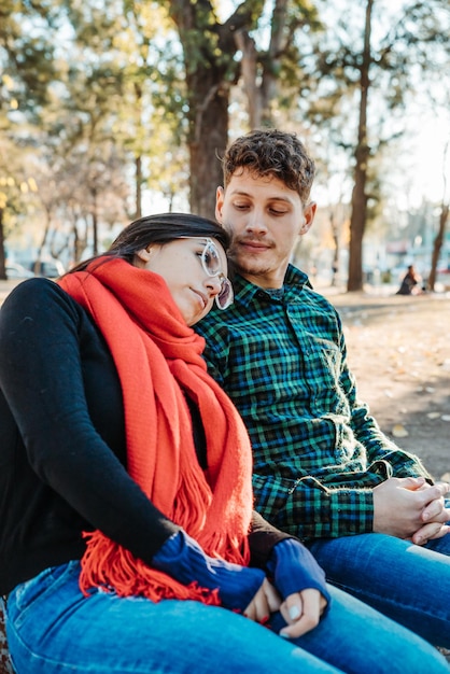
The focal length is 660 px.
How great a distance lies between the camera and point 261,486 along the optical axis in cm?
228

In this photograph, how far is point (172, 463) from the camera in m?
1.70

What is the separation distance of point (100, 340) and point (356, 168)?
21328 millimetres

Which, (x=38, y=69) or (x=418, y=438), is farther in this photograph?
(x=38, y=69)

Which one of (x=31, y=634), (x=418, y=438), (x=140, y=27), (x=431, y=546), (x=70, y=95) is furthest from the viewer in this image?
(x=70, y=95)

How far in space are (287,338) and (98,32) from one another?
61.8 feet

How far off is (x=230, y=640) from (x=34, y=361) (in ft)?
2.64

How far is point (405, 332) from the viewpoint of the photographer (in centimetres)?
1171

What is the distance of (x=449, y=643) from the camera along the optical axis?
2.02 m

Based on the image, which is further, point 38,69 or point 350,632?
point 38,69

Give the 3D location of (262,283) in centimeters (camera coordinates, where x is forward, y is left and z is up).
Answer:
(281, -16, 23)

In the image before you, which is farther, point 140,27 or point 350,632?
point 140,27

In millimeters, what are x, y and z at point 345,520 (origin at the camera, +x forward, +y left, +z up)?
(2279, -418, -639)

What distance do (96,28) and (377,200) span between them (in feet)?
39.6

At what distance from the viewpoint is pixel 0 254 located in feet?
106

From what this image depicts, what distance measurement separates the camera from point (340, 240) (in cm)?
5566

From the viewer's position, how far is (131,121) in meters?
21.5

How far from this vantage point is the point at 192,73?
11.2 metres

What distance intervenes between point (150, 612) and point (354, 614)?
561 millimetres

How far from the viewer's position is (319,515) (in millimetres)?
2260

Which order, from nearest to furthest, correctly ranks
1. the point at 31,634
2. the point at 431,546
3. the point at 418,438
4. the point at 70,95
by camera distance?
the point at 31,634
the point at 431,546
the point at 418,438
the point at 70,95

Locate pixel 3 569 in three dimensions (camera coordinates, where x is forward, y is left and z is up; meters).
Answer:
(1.66, 0.56, -0.59)

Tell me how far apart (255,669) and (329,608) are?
1.20ft
